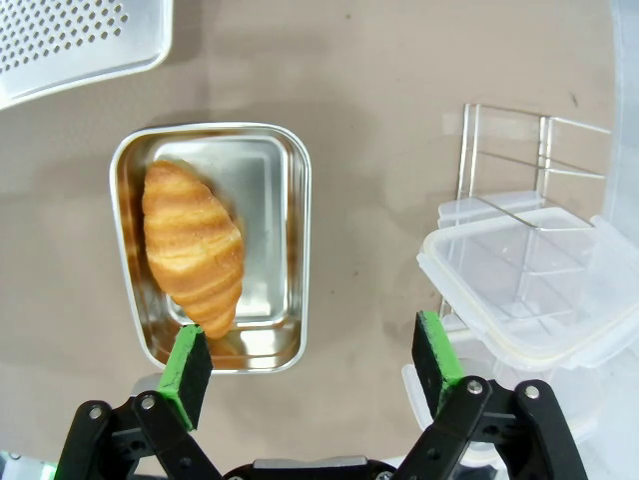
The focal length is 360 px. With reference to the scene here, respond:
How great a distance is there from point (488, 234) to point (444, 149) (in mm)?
95

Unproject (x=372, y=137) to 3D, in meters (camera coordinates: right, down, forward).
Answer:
(0.039, -0.086, 0.276)

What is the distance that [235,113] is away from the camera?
9.96 inches

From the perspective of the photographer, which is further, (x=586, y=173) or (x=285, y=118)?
(x=586, y=173)

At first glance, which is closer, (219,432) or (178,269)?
(178,269)

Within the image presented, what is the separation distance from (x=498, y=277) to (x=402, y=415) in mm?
186

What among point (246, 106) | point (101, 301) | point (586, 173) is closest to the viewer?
point (246, 106)

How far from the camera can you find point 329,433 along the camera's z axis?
365 mm

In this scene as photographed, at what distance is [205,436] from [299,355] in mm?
159

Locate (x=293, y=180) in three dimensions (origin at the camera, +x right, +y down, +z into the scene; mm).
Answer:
(-24, -51, 276)

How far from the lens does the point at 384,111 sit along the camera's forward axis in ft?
0.889

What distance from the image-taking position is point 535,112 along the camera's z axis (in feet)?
0.954

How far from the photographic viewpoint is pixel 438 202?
30.2cm

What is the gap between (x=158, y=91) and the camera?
237mm

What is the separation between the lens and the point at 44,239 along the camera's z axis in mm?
255

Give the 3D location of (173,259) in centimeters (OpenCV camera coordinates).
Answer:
(-10.1, 0.8, 22.9)

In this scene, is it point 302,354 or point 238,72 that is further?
point 302,354

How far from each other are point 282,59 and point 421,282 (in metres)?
0.225

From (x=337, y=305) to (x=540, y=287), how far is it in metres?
0.234

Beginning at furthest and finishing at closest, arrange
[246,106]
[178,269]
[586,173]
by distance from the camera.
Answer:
[586,173], [246,106], [178,269]

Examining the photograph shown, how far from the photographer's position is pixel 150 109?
9.48 inches

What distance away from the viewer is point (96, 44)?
21.5cm

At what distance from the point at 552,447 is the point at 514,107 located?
1.012 ft
